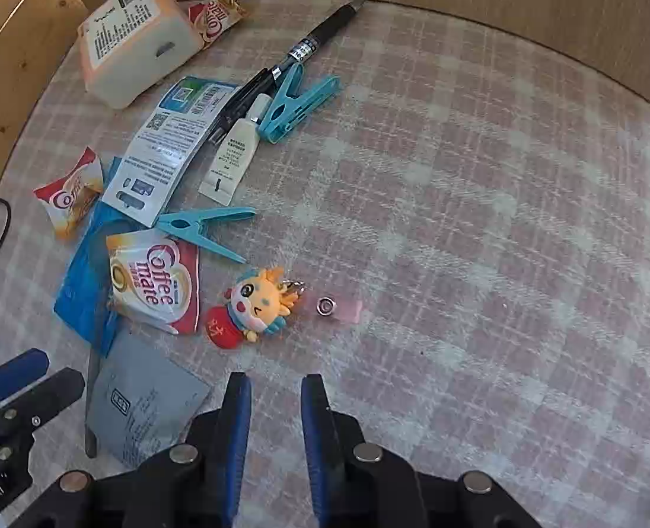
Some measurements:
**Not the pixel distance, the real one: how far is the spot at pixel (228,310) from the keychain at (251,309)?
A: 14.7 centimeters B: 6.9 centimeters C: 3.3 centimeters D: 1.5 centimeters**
D

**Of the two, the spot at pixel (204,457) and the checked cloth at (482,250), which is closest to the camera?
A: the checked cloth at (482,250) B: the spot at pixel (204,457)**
B

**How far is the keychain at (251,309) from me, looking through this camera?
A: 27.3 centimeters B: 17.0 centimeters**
B

